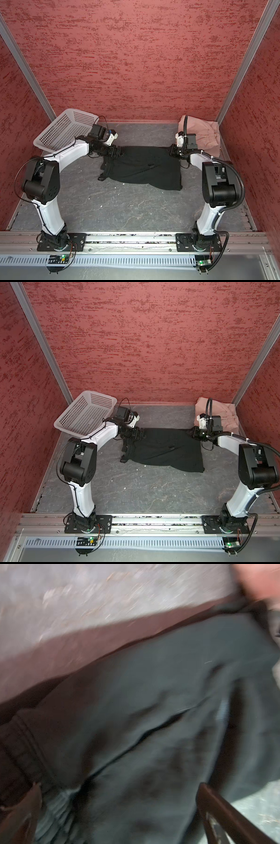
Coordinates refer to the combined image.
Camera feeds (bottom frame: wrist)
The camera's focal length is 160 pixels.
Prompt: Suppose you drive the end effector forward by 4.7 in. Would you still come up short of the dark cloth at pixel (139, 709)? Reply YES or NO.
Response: NO

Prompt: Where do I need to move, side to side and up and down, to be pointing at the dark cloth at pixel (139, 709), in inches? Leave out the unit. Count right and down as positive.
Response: [+0.9, -0.3]

